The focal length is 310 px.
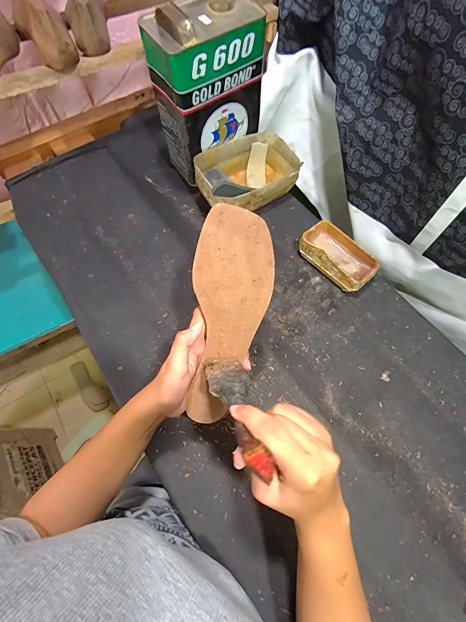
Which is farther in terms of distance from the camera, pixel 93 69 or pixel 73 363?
pixel 73 363

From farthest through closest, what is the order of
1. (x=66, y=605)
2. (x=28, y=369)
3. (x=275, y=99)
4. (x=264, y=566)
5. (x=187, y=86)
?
(x=28, y=369) > (x=275, y=99) > (x=187, y=86) > (x=264, y=566) > (x=66, y=605)

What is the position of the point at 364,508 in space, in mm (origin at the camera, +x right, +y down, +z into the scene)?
(165, 247, 393)

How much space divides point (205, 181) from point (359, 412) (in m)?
0.454

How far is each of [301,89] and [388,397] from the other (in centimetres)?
65.4

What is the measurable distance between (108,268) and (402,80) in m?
0.578

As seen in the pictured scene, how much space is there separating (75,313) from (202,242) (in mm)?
313

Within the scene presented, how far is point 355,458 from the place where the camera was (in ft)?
1.404

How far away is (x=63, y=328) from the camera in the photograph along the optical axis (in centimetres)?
79.2

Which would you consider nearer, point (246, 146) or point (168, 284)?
point (168, 284)

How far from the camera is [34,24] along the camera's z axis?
0.466 metres

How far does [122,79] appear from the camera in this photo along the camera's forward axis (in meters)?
0.947

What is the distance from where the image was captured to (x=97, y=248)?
1.850ft

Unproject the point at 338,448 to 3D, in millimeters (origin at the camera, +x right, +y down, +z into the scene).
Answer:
(145, 188, 429)

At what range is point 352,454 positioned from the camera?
1.412ft

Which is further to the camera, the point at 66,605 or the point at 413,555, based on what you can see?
the point at 413,555

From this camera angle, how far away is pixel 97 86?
3.024 feet

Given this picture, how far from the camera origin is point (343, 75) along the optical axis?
0.562 metres

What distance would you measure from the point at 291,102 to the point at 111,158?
0.414 metres

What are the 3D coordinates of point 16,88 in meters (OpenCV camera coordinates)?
(-0.334, -0.342, 0.483)

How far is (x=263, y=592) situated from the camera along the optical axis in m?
0.356

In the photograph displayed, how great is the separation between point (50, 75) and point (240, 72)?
0.989 ft

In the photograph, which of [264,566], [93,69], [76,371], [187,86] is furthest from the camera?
[76,371]
